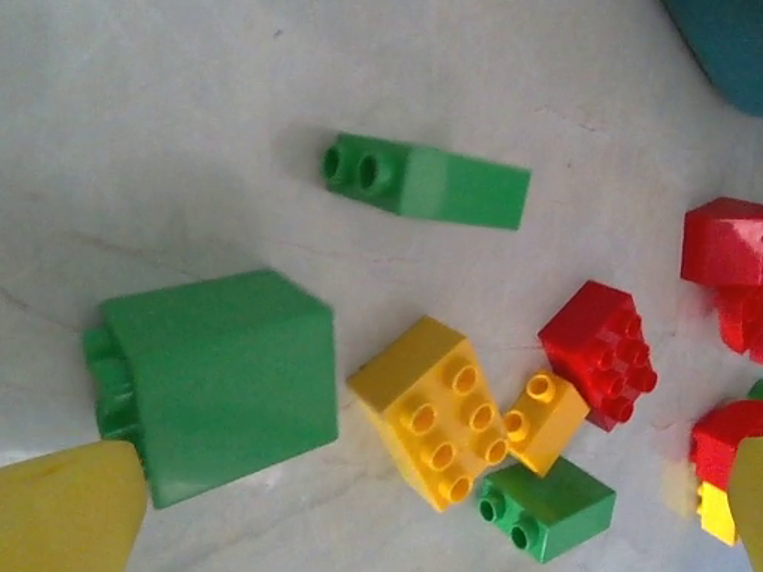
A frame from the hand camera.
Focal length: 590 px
(1) Copying the photo's arrangement of the yellow brick @ <432, 412> and the big green brick @ <223, 374> onto a shelf, which side would the big green brick @ <223, 374> occupy, left or right?
Solution: Left.
(2) Would a hand coming straight in from the left edge of the frame pass the yellow brick @ <432, 412>'s horizontal position before reaching the big green brick @ <223, 374>'s?
Solution: No.
